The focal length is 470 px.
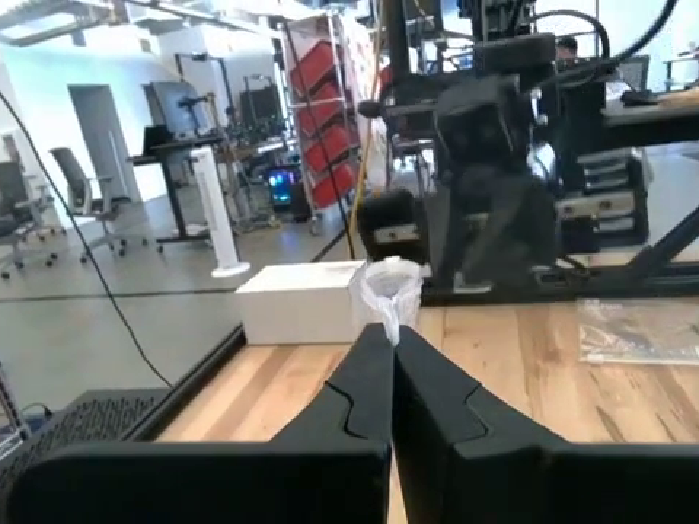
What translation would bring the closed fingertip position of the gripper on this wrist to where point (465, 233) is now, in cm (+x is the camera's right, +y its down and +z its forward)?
(5.8, -3.7, 16.6)

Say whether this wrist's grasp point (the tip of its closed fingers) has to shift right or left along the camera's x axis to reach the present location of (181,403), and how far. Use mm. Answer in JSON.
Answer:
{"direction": "left", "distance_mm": 197}

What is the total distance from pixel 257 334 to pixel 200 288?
8.924 feet

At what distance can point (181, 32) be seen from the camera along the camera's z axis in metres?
4.68

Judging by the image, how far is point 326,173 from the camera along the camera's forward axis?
3596 millimetres

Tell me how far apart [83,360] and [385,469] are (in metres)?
2.79

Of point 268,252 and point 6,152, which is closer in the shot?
point 268,252

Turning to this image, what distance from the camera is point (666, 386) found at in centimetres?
42.8

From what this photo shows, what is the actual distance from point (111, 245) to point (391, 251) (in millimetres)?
4627

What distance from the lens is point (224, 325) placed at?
2569mm

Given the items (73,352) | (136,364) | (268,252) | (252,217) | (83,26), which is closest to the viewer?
(136,364)

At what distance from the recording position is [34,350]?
2.65 meters

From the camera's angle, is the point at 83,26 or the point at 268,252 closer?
the point at 268,252

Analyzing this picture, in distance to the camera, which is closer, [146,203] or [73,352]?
[73,352]

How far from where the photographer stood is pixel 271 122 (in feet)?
14.66

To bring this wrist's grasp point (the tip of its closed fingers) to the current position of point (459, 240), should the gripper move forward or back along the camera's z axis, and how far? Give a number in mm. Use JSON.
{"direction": "forward", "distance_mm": 164}

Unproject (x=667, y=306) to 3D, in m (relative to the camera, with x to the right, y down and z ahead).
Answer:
(0.381, 0.053, 0.559)

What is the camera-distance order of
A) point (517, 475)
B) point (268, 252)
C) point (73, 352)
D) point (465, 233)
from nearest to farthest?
point (517, 475) → point (465, 233) → point (73, 352) → point (268, 252)

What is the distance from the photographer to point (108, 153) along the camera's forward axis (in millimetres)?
4883

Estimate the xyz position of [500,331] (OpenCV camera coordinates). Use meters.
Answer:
(0.184, 0.084, 0.573)

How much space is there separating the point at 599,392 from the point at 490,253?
0.855 ft

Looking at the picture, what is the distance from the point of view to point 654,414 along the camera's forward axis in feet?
1.30

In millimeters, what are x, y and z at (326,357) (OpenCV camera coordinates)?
(-28, 117, 580)

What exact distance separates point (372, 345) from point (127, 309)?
3321mm

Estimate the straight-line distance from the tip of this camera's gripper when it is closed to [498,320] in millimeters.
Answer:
524

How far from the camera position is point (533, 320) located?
583mm

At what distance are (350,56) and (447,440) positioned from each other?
148.61 inches
